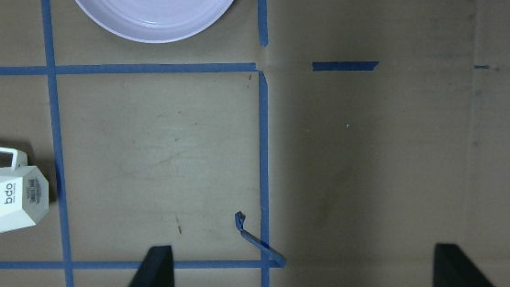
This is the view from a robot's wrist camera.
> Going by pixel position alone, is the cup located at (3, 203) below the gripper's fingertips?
no
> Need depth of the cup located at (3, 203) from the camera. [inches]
about 17.2 inches
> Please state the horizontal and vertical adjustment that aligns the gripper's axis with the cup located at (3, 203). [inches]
11.5 inches to the left, then 3.2 inches down
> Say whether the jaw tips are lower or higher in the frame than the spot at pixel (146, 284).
higher
